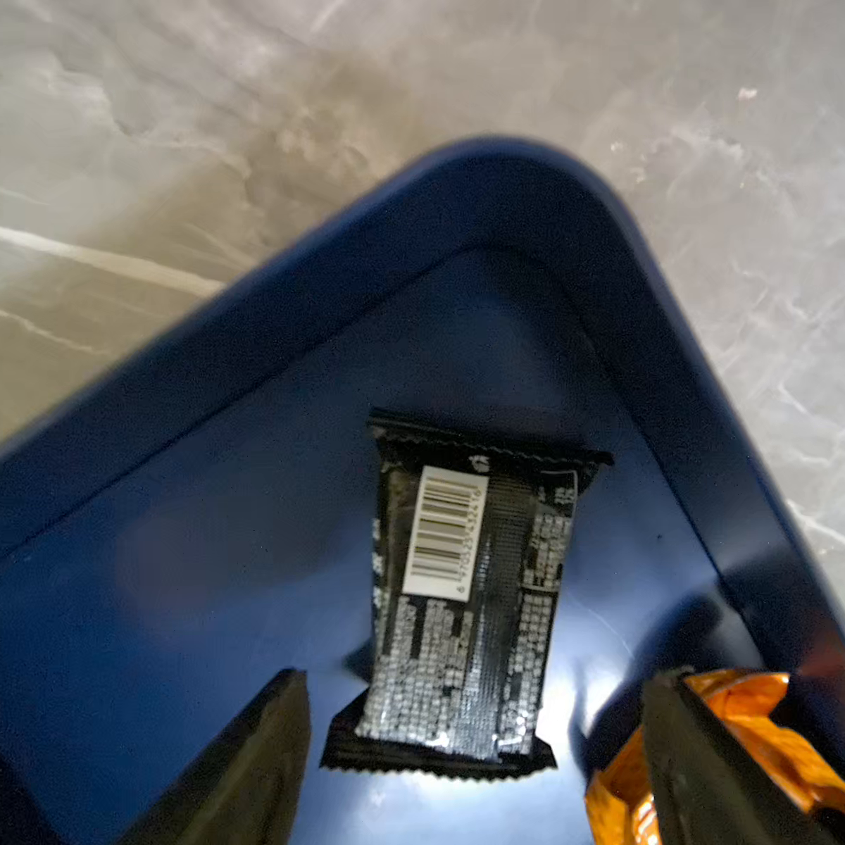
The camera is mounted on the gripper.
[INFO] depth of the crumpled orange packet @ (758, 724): 11.3 cm
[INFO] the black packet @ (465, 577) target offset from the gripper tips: Right 0.0 cm; up 1.1 cm; forward 1.9 cm
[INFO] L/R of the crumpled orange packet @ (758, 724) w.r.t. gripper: Right
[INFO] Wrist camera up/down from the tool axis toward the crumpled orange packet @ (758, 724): Down
